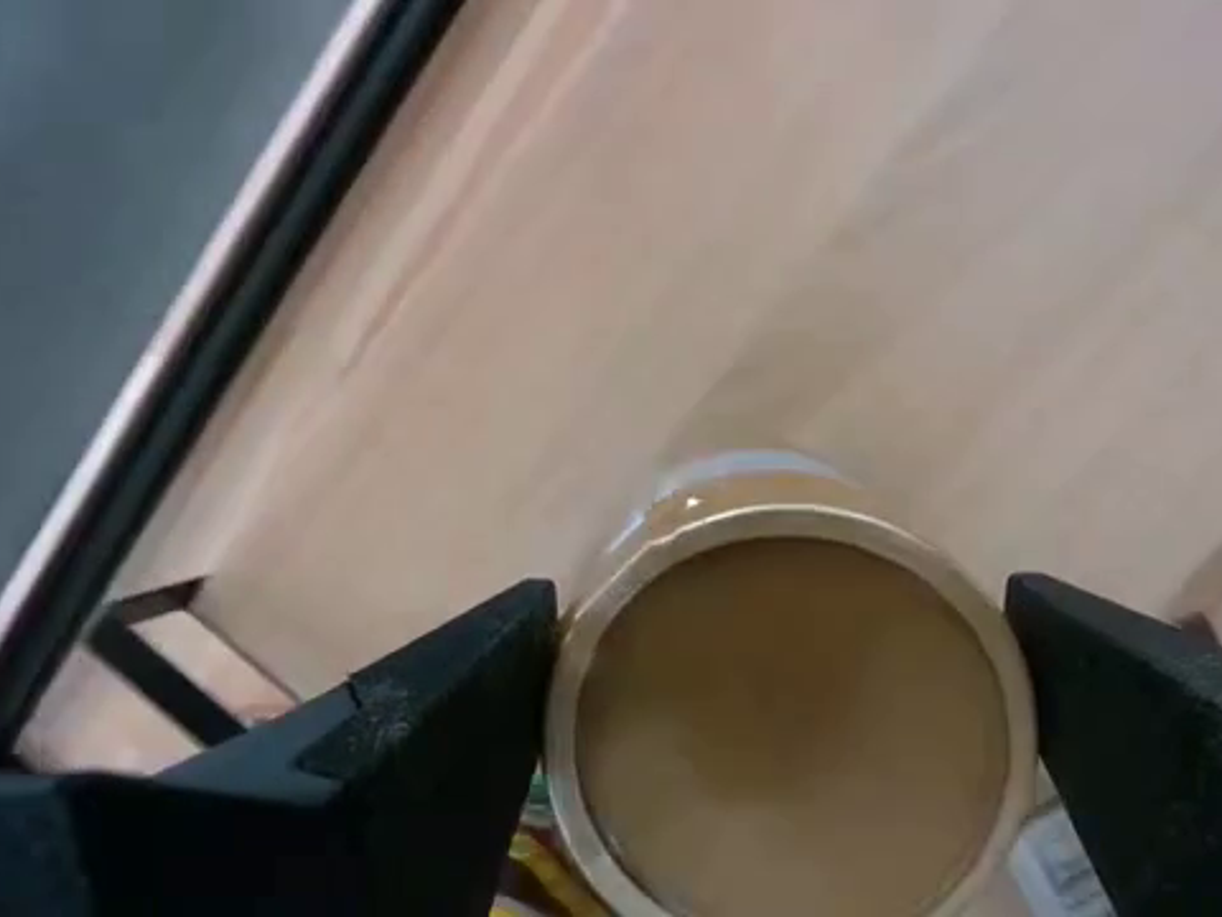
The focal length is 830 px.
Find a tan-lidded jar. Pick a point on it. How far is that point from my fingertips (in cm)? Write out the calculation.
Where the fingertips would meet: at (774, 609), depth ≈ 11.0 cm
Tan-lidded jar: at (787, 714), depth ≈ 9.6 cm
Ahead = object depth - fingertip depth = 9.6 - 11.0 = -1.4 cm
Right of the fingertips ≈ 0.0 cm
Down from the fingertips ≈ 1.0 cm
Distance = √(ahead² + right² + down²) = √((-1.4)² + 0.0² + 1.0²) = 1.7 cm
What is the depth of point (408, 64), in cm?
34.5
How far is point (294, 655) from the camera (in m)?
0.22
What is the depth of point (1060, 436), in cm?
19.5
